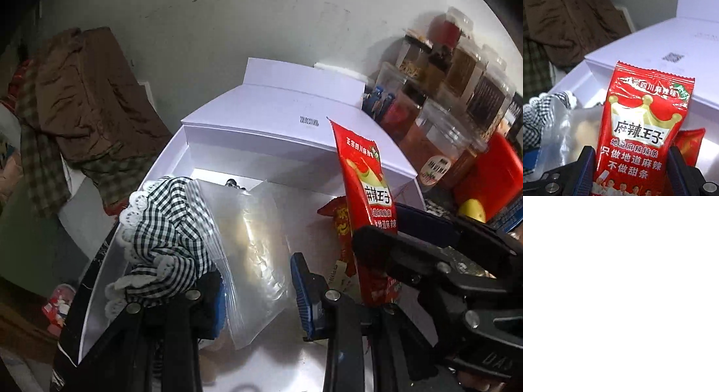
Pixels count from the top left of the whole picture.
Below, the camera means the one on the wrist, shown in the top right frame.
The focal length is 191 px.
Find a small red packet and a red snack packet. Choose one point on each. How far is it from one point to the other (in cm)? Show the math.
Small red packet: pixel (689, 146), depth ≈ 15.0 cm
Red snack packet: pixel (638, 149), depth ≈ 11.4 cm
Gap across the image ≈ 4.5 cm
Depth gap = 15.0 − 11.4 = 3.6 cm
Total distance = √(gap across the image² + depth gap²) = √(4.5² + 3.6²) = 5.8 cm
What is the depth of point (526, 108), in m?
0.185
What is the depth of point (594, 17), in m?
0.707
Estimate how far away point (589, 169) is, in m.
0.100
